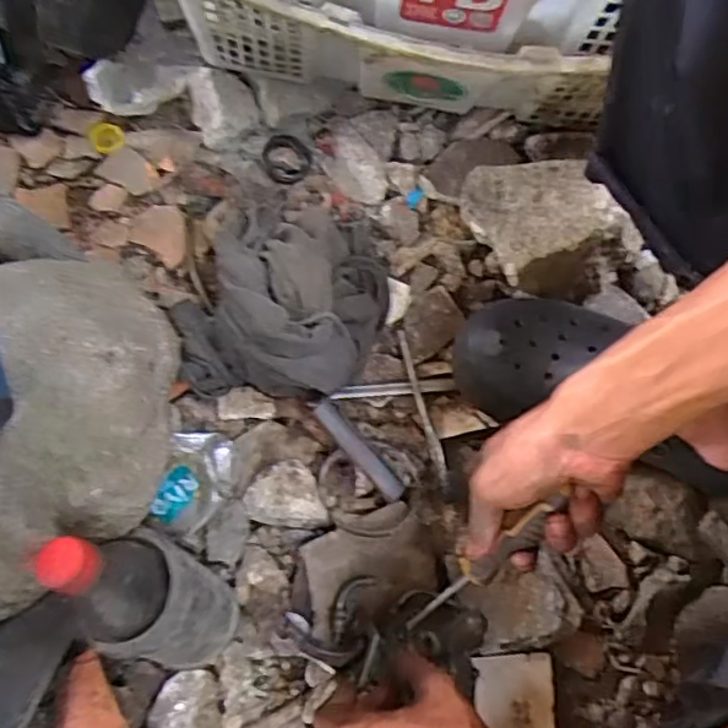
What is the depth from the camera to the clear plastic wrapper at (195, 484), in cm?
58.3
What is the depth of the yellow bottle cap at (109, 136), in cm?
71.7
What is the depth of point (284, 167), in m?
0.70
